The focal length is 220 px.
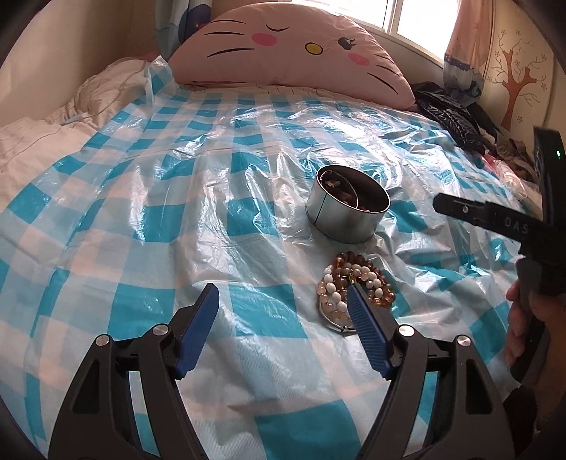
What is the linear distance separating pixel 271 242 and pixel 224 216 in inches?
2.34

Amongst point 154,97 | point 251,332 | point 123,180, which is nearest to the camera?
point 251,332

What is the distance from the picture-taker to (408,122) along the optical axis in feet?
2.23

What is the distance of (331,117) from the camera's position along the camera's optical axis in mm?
562

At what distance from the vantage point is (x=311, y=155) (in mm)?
359

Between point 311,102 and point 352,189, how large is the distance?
20.65 inches

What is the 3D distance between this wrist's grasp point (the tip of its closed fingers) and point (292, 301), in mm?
56

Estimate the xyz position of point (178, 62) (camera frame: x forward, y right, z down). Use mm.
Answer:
(564, -381, -625)

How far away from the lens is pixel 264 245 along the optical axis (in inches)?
8.37

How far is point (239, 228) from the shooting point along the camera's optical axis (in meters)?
0.22

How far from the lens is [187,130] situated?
40.0 centimetres

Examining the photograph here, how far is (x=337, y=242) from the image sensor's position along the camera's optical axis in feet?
0.81

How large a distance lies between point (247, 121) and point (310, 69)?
462mm

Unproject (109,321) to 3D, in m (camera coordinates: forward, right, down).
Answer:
(0.121, -0.135, 0.072)

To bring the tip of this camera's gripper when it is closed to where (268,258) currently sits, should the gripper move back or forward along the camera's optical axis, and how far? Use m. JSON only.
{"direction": "forward", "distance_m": 0.073}

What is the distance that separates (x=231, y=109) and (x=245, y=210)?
45.4cm

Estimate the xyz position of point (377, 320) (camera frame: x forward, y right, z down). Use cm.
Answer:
(8.0, 4.0, 3.7)

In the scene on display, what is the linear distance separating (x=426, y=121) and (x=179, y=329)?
3.466 feet

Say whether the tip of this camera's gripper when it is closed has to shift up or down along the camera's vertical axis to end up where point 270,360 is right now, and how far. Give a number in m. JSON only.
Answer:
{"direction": "down", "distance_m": 0.046}

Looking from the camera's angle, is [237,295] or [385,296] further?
[385,296]

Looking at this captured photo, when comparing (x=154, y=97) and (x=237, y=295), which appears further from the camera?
(x=154, y=97)

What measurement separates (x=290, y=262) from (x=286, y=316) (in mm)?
56

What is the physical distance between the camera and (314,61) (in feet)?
2.14

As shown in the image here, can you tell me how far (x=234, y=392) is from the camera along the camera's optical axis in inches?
3.97

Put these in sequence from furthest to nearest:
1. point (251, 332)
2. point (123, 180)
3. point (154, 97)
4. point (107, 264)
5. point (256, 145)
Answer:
point (154, 97) > point (256, 145) > point (123, 180) > point (107, 264) > point (251, 332)

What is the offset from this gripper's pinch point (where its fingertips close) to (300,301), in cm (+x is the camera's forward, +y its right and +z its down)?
(5.0, 1.7, 2.6)

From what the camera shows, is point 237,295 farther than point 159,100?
No
